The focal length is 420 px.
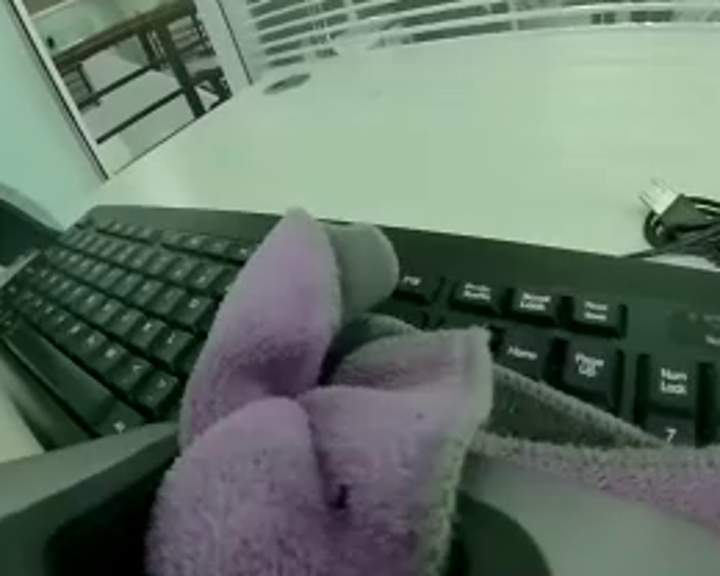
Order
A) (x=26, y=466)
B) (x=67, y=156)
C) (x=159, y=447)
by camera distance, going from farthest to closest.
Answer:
(x=67, y=156), (x=159, y=447), (x=26, y=466)

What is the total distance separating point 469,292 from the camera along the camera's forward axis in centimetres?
15.2

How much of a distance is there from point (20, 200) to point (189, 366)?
0.258 metres

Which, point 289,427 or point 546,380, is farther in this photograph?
point 546,380

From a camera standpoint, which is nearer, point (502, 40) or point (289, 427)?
point (289, 427)

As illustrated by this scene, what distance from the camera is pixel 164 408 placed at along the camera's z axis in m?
0.149

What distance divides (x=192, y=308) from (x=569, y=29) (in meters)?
0.469

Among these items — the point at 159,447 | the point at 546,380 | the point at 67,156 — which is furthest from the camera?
the point at 67,156

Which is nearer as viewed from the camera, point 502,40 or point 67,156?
point 502,40

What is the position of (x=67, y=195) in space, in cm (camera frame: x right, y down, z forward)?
(-99.3, -29.7, 118.2)

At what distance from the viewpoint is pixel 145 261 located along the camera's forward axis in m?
0.219

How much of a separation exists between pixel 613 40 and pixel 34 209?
55.7 centimetres

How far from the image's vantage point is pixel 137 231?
24.6cm

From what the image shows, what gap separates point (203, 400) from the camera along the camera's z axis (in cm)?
9.5

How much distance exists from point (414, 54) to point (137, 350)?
45.2 centimetres

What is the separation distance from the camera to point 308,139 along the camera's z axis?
354mm

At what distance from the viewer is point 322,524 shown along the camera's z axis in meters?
0.077

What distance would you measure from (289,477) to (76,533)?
4.0 centimetres

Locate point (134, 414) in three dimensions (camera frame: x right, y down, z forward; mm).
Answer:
(-85, 52, 148)

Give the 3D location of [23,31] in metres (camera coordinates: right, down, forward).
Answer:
(-1.019, -0.782, 0.866)

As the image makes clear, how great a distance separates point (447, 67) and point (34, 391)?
443 mm

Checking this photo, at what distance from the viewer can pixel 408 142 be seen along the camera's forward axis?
0.303 m

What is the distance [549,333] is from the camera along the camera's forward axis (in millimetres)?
134
